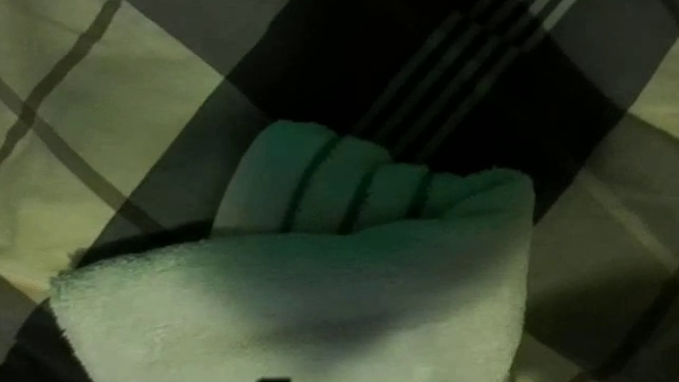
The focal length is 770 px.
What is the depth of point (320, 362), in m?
0.337
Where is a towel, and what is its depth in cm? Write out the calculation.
Position in the image: (347, 287)
Edges: (59, 276), (511, 380)
Size in the image = √((511 - 59)² + (380 - 276)²) = 464 px
Physical size ≈ 20.3 cm
Depth = focal length × physical size / size in the image = 770 × 20.3 / 464 = 33.7 cm
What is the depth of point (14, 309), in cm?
39.0
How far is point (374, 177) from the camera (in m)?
0.336
